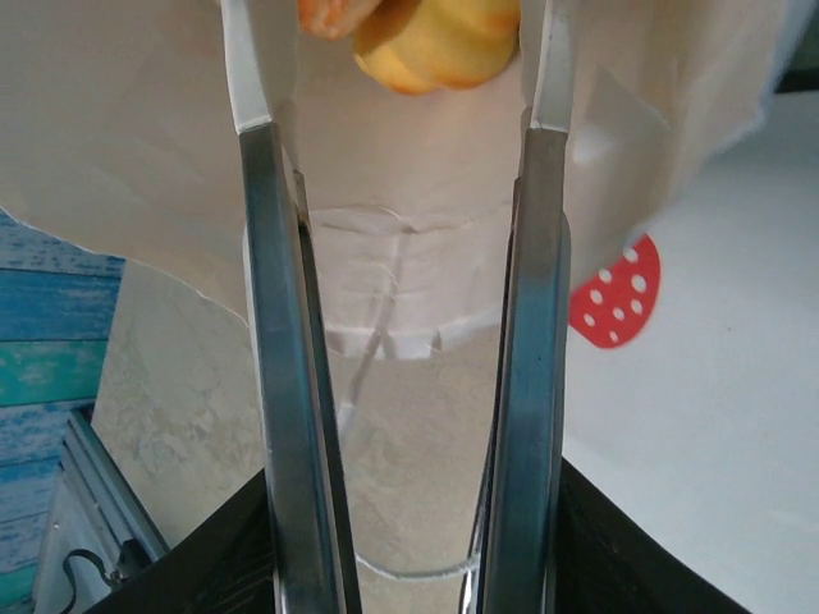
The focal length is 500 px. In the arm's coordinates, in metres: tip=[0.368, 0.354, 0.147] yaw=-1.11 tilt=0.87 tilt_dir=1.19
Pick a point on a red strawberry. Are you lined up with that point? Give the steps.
Red strawberry: pixel (617, 292)
Going straight down, the gripper lands at: (417, 474)
Gap right in the picture: about 0.000 m
Gap up in the picture: about 0.048 m
Picture right, in the arm's axes = (cos(yaw), sin(yaw)) = (cos(-1.11), sin(-1.11)) = (0.445, -0.896)
Picture up, in the arm's axes = (-sin(yaw), cos(yaw)) = (0.896, 0.445)
Move = gap right * picture right + gap up * picture up = 0.000 * (0.445, -0.896) + 0.048 * (0.896, 0.445) = (0.043, 0.021) m
Target = tip + move = (0.368, 0.354) + (0.043, 0.021) = (0.411, 0.375) m
Distance to move = sqrt(0.043^2 + 0.021^2) = 0.048 m
Lined up (within 0.02 m)? 0.048 >= 0.02, so no
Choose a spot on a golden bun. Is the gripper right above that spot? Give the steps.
Golden bun: pixel (435, 36)
Going straight down, the gripper lands at: (417, 474)
Gap right in the picture: about -0.034 m (measured parallel to the ground, though from here the point appears right of the landing spot)
Gap up in the picture: about 0.135 m
Picture right, in the arm's axes = (cos(yaw), sin(yaw)) = (cos(-1.11), sin(-1.11)) = (0.445, -0.896)
Picture up, in the arm's axes = (-sin(yaw), cos(yaw)) = (0.896, 0.445)
Move = gap right * picture right + gap up * picture up = -0.034 * (0.445, -0.896) + 0.135 * (0.896, 0.445) = (0.106, 0.091) m
Target = tip + move = (0.368, 0.354) + (0.106, 0.091) = (0.474, 0.445) m
Distance to move = sqrt(0.106^2 + 0.091^2) = 0.140 m
Lined up (within 0.02 m)? 0.140 >= 0.02, so no
